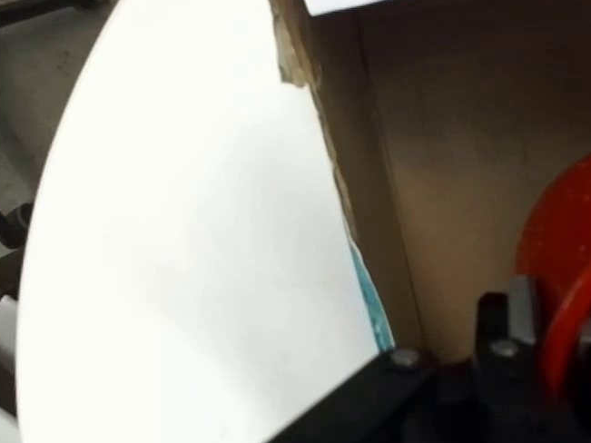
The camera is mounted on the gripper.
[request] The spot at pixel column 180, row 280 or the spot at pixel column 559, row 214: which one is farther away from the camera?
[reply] the spot at pixel column 180, row 280
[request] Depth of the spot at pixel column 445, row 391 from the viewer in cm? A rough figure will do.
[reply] about 11 cm
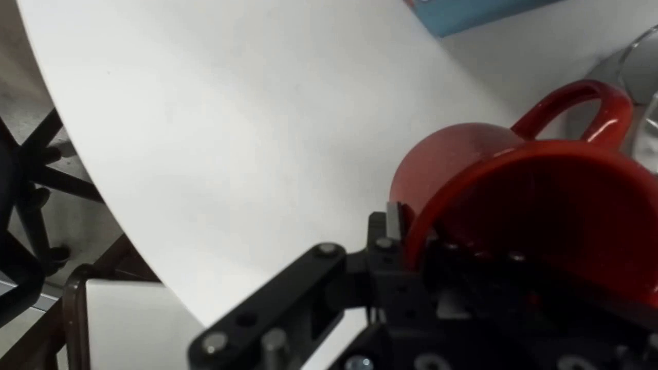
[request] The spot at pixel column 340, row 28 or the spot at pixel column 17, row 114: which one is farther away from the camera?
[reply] the spot at pixel column 17, row 114
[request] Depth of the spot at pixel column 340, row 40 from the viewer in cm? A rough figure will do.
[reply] about 23 cm
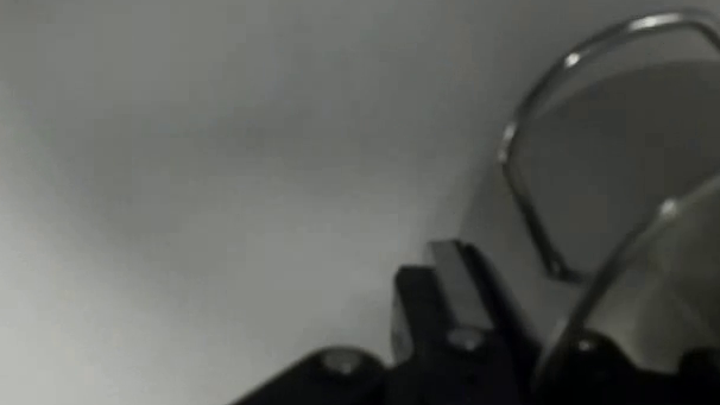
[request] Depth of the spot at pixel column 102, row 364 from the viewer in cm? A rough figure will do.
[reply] about 19 cm
